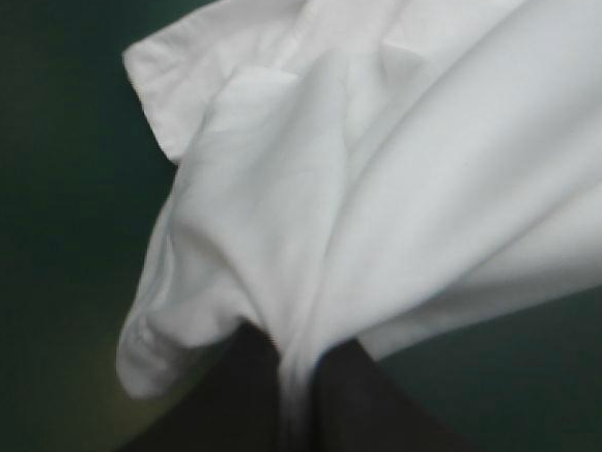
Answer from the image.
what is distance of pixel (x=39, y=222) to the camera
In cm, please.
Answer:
About 29.3 cm.
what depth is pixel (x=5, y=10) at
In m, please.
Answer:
About 0.298 m.
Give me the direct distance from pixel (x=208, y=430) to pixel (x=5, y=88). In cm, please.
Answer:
About 30.0 cm.
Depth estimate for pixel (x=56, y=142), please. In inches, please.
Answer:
About 11.6 in.
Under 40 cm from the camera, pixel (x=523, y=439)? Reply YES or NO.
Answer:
YES.
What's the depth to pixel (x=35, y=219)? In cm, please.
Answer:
About 29.3 cm.
